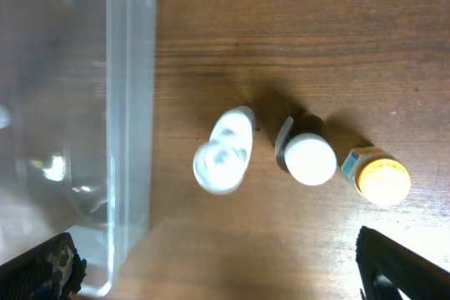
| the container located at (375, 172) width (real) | 39 millimeters. |
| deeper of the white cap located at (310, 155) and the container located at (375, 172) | The container. |
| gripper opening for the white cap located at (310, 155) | 35 millimeters. |
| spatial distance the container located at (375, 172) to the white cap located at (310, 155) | 91 millimeters. |
